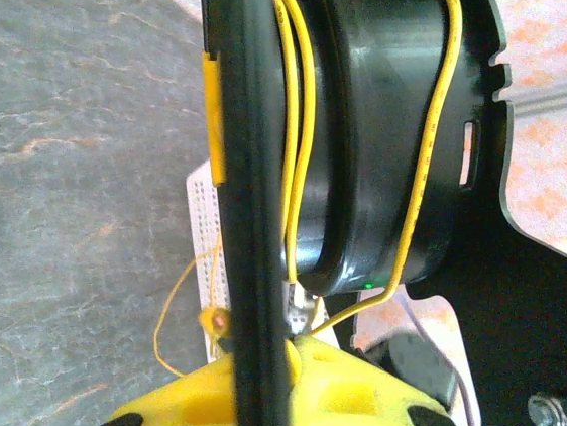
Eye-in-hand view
Estimate, in the real 3D scene, the distance from pixel (532,292) to pixel (115,87). [meters]
Answer: 0.491 metres.
Estimate, in the real 3D scene, the distance from pixel (24,12) to pixel (68,421). [meters]
Answer: 0.415 metres.
Estimate, in the real 3D scene, the distance from pixel (144,261) to pixel (490,226). [meters]
Answer: 0.446 metres.
Can you tell me whether pixel (532,292) or pixel (68,421) is closer to the camera?
Answer: Pixel (532,292).
Given pixel (144,261) and pixel (39,90), return the one closer to the camera.
Answer: Pixel (39,90).
Between pixel (115,87) and pixel (24,12), what's closest to the camera?
Answer: Pixel (24,12).
Work out how far pixel (490,226) is from the camera's viewpoint. [meters]
Answer: 0.102 metres.
